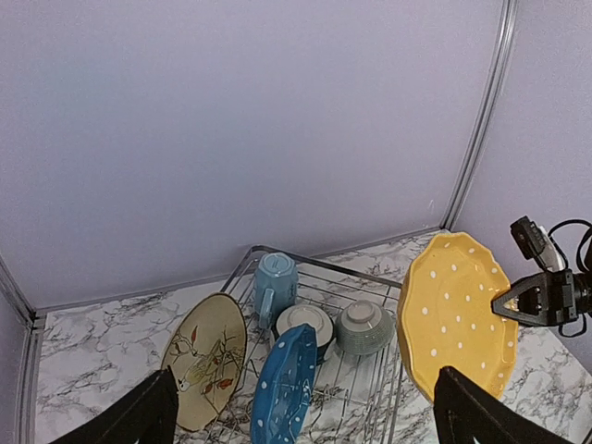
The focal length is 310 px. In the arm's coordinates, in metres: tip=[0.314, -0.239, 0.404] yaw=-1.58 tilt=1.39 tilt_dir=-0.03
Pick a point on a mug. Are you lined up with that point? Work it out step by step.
Mug: pixel (276, 275)
Spot straight below the gripper: below the picture
Offset right in the picture ≈ -0.020 m
Offset up in the picture ≈ 0.323 m
Picture right, in the arm's axes = (cos(yaw), sin(yaw)) = (cos(-1.58), sin(-1.58)) = (-0.009, -1.000)
Picture up, in the arm's axes = (-sin(yaw), cos(yaw)) = (1.000, -0.009)
Move = offset right × picture right + offset up × picture up = -0.020 × (-0.009, -1.000) + 0.323 × (1.000, -0.009) = (0.323, 0.017) m
Target = tip + move = (0.314, -0.239) + (0.323, 0.017) = (0.637, -0.222) m
Distance to move = √(0.323² + 0.017²) = 0.323 m
Lined up (within 0.02 m)? 0.323 ≥ 0.02, so no
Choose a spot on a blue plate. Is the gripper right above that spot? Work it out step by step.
Blue plate: pixel (282, 418)
Spot straight below the gripper: below the picture
Offset right in the picture ≈ 0.002 m
Offset up in the picture ≈ 0.103 m
Picture right, in the arm's axes = (cos(yaw), sin(yaw)) = (cos(-1.58), sin(-1.58)) = (-0.009, -1.000)
Picture up, in the arm's axes = (-sin(yaw), cos(yaw)) = (1.000, -0.009)
Move = offset right × picture right + offset up × picture up = 0.002 × (-0.009, -1.000) + 0.103 × (1.000, -0.009) = (0.103, -0.003) m
Target = tip + move = (0.314, -0.239) + (0.103, -0.003) = (0.417, -0.242) m
Distance to move = √(0.103² + (-0.003)²) = 0.103 m
Lined up (within 0.02 m)? 0.103 ≥ 0.02, so no
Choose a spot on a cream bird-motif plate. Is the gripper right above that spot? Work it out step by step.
Cream bird-motif plate: pixel (204, 353)
Spot straight below the gripper: below the picture
Offset right in the picture ≈ -0.110 m
Offset up in the picture ≈ 0.176 m
Picture right, in the arm's axes = (cos(yaw), sin(yaw)) = (cos(-1.58), sin(-1.58)) = (-0.009, -1.000)
Picture up, in the arm's axes = (-sin(yaw), cos(yaw)) = (1.000, -0.009)
Move = offset right × picture right + offset up × picture up = -0.110 × (-0.009, -1.000) + 0.176 × (1.000, -0.009) = (0.177, 0.108) m
Target = tip + move = (0.314, -0.239) + (0.177, 0.108) = (0.491, -0.131) m
Distance to move = √(0.177² + 0.108²) = 0.207 m
Lined up (within 0.02 m)? 0.207 ≥ 0.02, so no
